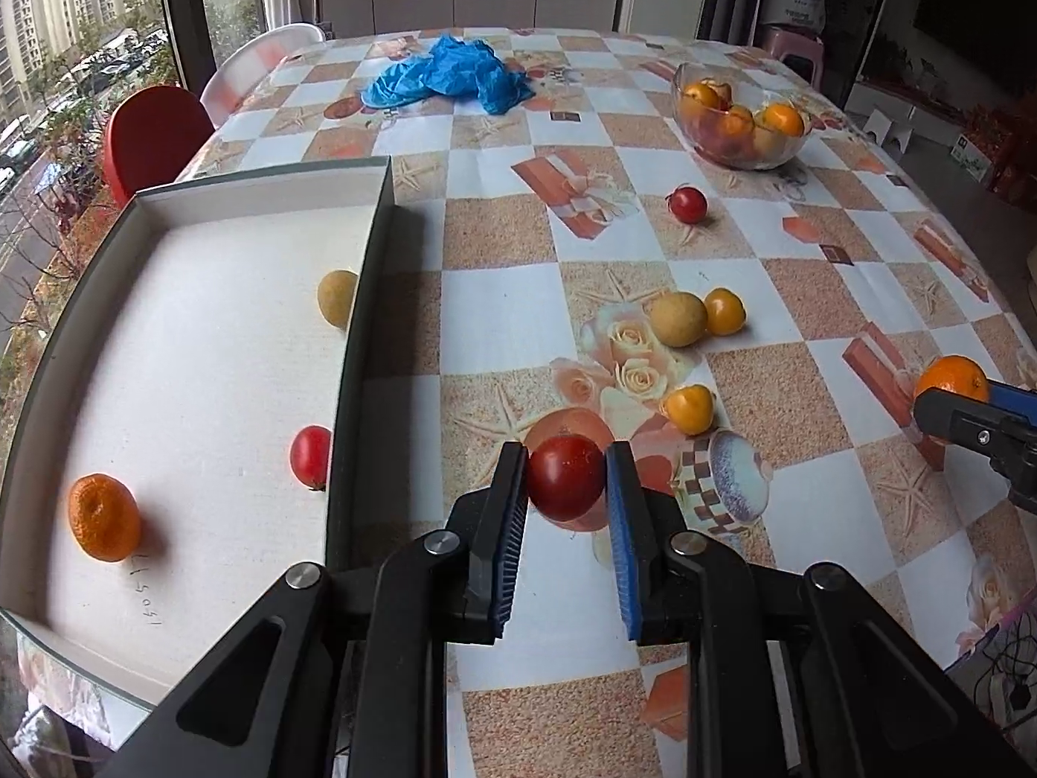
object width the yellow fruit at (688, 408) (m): 0.021
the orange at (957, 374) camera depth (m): 0.138
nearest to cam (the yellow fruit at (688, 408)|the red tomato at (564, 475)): red tomato
